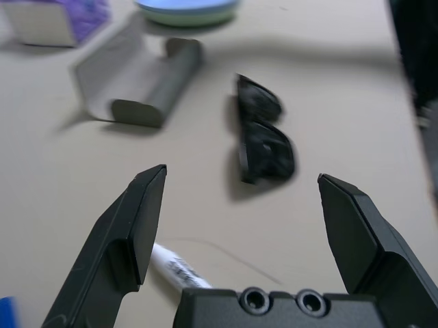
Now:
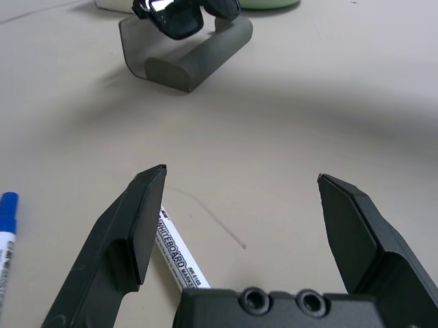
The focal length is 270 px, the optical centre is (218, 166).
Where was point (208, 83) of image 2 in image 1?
[177, 115]
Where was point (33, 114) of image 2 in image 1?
out of view
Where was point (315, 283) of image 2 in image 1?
hidden
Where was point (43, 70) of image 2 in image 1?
out of view
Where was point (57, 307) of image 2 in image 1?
on the gripper
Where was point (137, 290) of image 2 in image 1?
on the gripper
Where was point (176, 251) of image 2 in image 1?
hidden
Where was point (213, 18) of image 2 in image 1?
[158, 42]
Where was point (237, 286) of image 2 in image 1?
hidden
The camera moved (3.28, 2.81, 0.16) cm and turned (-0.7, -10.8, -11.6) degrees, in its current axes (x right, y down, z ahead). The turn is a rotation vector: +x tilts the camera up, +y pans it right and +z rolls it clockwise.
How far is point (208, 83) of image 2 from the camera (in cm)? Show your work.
In image 1: (177, 115)
Lens distortion: small
With the camera's turn undone = (177, 115) rotated by (0.7, 10.8, 11.6) degrees = (239, 110)
Disparity in x = 239 - 208 = 31 px
Pixels from centre = 239 - 218 = 21 px
Depth = (focal length × move right - pixels from centre × move ahead) / disparity = (270 × 3.28 - 21 × 0.16) / 31 = (885.6 - 3.36) / 31 = 882.24 / 31 = 28.5 cm
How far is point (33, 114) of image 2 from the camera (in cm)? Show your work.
In image 1: out of view, so can't triangulate
Depth by eye ≈ 24.8 cm
